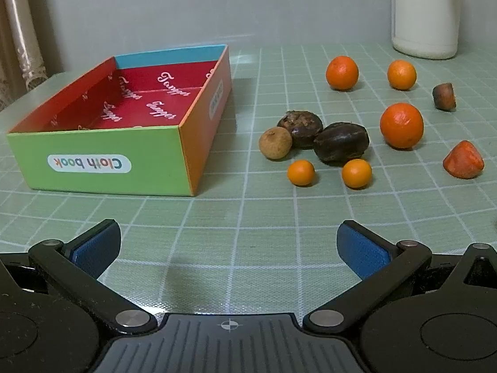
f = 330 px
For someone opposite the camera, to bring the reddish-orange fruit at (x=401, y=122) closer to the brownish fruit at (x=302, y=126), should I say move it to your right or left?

right

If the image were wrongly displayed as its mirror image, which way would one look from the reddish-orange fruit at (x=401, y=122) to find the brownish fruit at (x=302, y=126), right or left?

right

